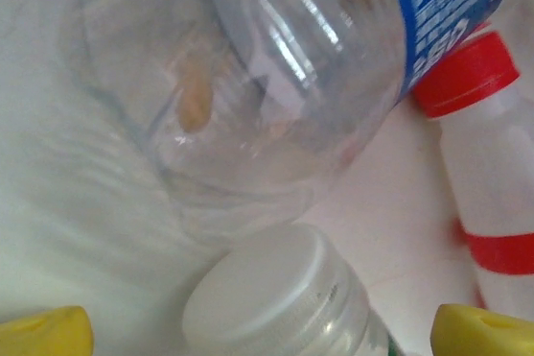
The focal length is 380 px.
Operator: Sorting the image centre and the blue label near x=448, y=3 by x ascending, which comes first, the object or the centre?
Robot: the centre
Operator: An arrow drawn on the photo from the blue label near x=448, y=3 to the white-capped bottle near x=283, y=329 points which way horizontally, left or right?
Robot: left
Operator: Scanning the photo bottom row first and moving up, which gets encountered earlier, the white-capped bottle near x=283, y=329 or the blue label near x=448, y=3?
Robot: the white-capped bottle
